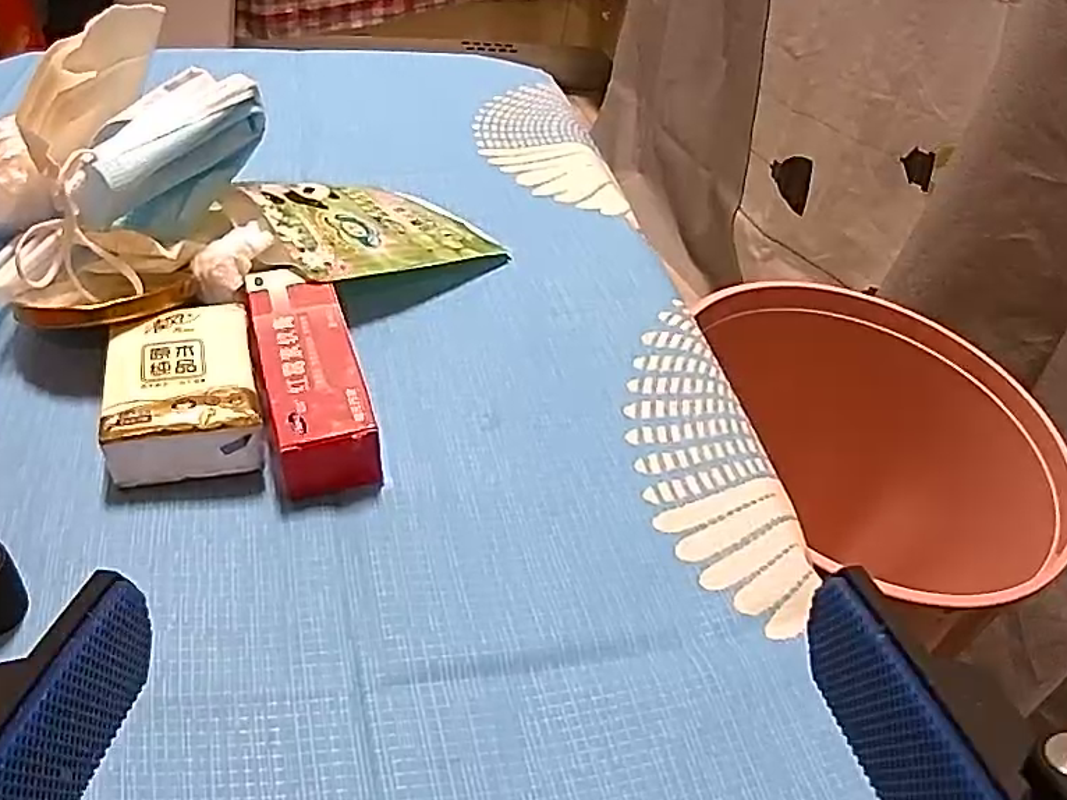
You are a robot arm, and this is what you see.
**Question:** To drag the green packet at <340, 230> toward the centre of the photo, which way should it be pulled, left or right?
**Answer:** right

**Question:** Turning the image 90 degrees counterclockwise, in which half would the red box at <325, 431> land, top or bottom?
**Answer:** bottom

